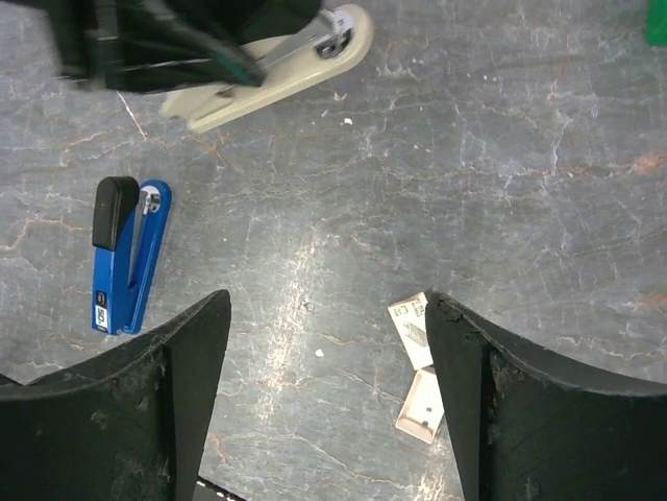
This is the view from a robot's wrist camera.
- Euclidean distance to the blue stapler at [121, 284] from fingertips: 29.4 cm
